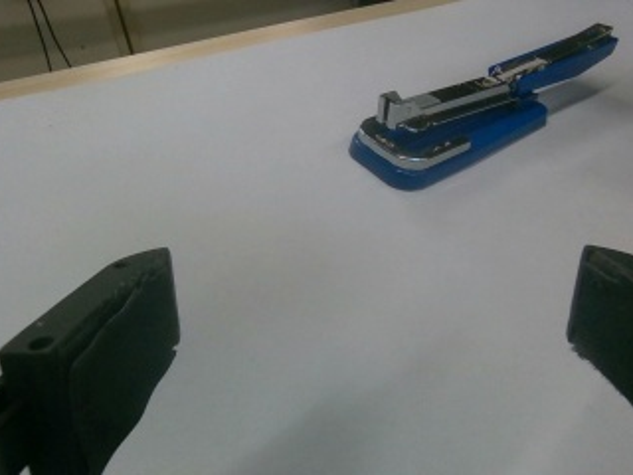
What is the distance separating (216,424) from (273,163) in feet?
0.496

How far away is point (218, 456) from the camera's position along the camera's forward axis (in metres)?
0.133

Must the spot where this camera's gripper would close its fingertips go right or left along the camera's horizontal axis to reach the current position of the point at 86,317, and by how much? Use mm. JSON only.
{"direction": "left", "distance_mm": 49}

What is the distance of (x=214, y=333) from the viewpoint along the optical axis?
16.6cm

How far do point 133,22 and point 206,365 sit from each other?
1417 millimetres

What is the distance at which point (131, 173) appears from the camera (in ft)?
0.801

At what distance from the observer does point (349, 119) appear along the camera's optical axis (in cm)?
28.6

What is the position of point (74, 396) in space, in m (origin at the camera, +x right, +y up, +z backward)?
(-0.034, -0.022, -0.061)

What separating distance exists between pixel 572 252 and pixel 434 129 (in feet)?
0.313

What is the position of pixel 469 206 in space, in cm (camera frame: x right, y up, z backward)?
(7.9, 1.6, -21.9)

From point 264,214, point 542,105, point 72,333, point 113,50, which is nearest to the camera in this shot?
point 72,333

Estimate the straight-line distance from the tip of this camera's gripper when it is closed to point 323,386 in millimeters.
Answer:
60

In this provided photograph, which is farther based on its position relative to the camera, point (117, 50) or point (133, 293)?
point (117, 50)

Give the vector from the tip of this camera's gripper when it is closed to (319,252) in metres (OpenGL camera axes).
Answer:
(-0.012, 0.000, -0.085)

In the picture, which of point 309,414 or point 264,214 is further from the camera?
point 264,214

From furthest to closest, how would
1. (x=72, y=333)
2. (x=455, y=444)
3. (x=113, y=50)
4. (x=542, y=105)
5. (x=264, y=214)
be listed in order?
(x=113, y=50) > (x=542, y=105) > (x=264, y=214) > (x=455, y=444) > (x=72, y=333)

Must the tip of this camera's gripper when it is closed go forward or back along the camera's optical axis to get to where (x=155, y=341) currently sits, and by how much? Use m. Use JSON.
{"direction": "back", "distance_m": 0.031}

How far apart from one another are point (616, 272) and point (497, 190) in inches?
6.31

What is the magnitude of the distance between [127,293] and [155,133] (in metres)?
0.226

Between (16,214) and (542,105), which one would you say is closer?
(16,214)

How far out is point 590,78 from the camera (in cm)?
33.2

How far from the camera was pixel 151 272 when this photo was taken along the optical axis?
0.268ft

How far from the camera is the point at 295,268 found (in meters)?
0.190

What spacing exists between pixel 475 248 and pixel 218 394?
12.9cm

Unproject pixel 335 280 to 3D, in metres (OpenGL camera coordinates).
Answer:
(0.008, -0.018, -0.185)

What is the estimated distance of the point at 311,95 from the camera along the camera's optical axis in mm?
312

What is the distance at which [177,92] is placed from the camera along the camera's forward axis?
318 mm
